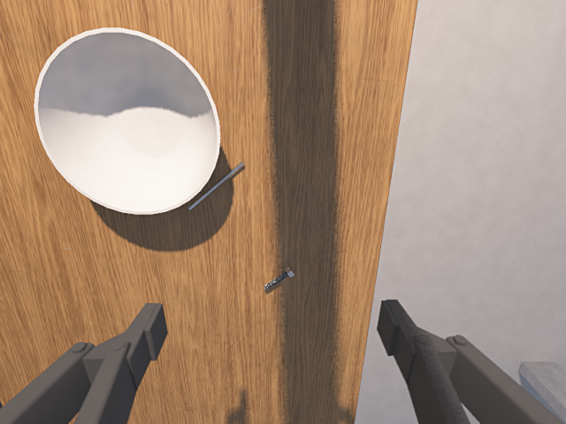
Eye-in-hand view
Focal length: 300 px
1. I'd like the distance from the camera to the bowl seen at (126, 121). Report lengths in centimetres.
31.4 cm
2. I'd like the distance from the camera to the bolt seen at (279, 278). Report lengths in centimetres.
38.0 cm
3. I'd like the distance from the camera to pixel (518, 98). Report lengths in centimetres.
98.1 cm
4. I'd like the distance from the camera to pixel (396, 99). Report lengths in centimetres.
31.8 cm
